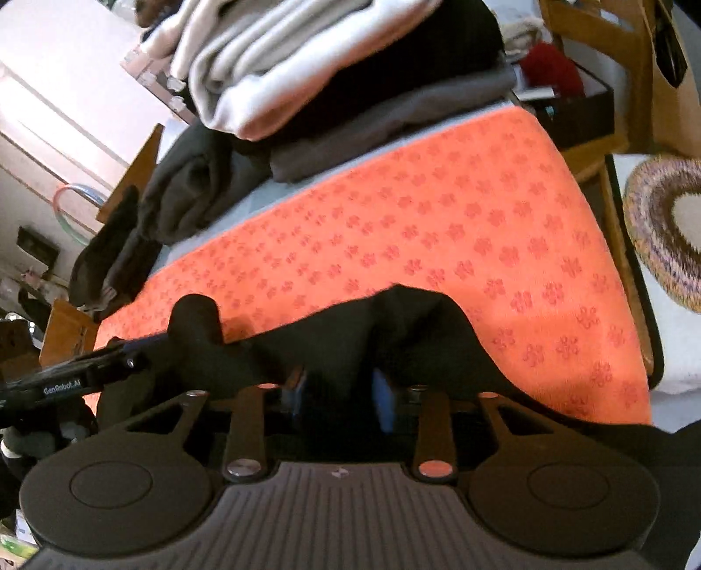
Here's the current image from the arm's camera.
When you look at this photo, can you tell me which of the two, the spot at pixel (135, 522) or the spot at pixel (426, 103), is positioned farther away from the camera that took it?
spot at pixel (426, 103)
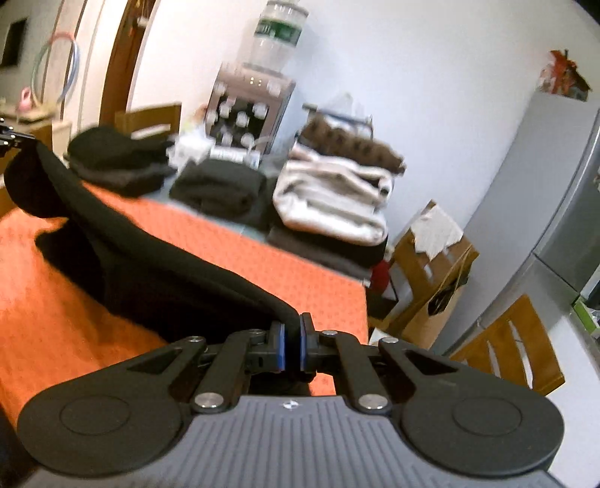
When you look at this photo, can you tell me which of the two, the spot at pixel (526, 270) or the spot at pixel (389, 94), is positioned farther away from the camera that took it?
spot at pixel (389, 94)
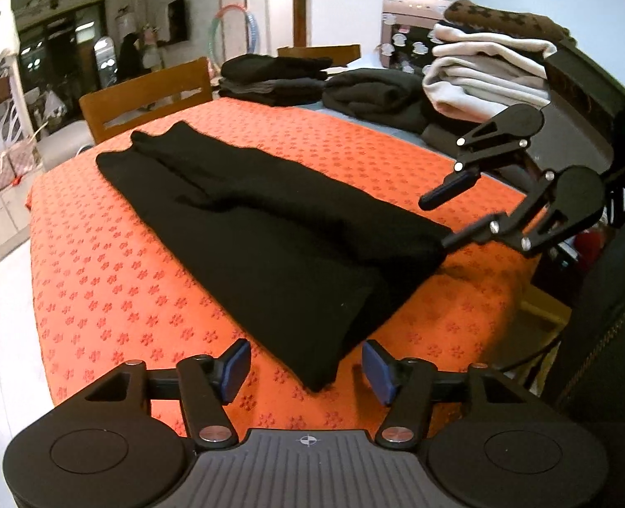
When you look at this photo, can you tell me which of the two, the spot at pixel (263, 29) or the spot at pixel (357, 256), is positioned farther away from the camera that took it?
spot at pixel (263, 29)
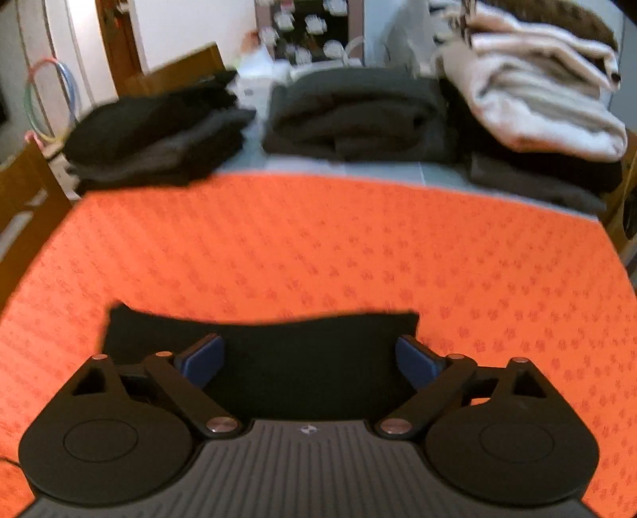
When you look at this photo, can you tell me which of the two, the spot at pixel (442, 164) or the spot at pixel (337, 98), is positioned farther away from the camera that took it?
spot at pixel (442, 164)
